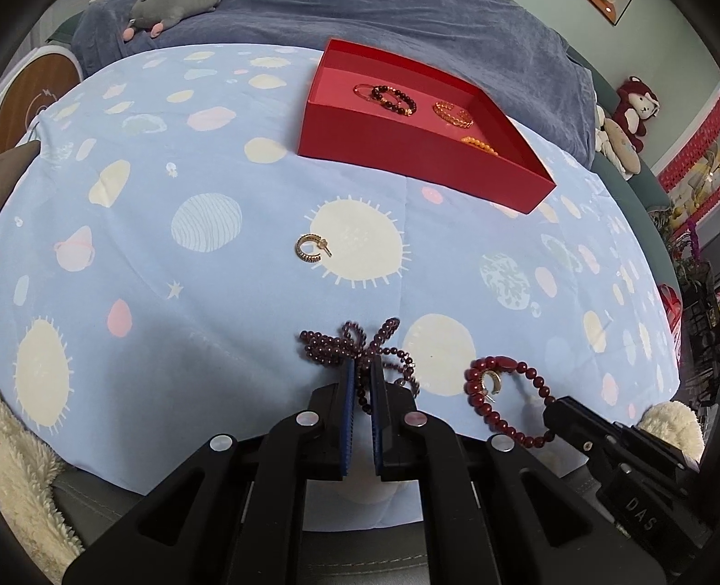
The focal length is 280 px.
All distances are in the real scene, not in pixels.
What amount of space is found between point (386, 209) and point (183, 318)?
149mm

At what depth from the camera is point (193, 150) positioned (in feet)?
0.570

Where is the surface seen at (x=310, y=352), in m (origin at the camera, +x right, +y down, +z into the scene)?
(-0.024, 0.029, 0.132)

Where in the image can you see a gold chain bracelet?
(457, 120)

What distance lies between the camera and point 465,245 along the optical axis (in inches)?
7.97

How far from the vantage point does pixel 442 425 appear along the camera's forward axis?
74 millimetres

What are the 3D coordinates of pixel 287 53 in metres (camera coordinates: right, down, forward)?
(-0.118, -0.384, 0.321)

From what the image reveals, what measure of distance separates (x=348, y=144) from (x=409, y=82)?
0.255 m

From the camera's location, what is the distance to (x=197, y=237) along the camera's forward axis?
0.144 m

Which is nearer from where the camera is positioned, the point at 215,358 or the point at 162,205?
the point at 215,358

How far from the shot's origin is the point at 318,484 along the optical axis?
0.346 feet

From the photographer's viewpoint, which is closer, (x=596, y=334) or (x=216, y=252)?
(x=216, y=252)

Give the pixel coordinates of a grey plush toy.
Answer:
[173,4]

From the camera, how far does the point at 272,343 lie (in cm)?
13.2

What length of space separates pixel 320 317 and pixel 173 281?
0.276ft

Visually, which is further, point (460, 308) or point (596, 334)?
point (596, 334)

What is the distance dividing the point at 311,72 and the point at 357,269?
316mm

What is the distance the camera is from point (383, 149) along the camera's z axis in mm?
195

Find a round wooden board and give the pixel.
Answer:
(35, 94)

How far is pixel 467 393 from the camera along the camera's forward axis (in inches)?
5.80

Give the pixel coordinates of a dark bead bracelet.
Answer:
(393, 99)

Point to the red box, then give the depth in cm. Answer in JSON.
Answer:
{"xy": [406, 148], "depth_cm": 19.4}
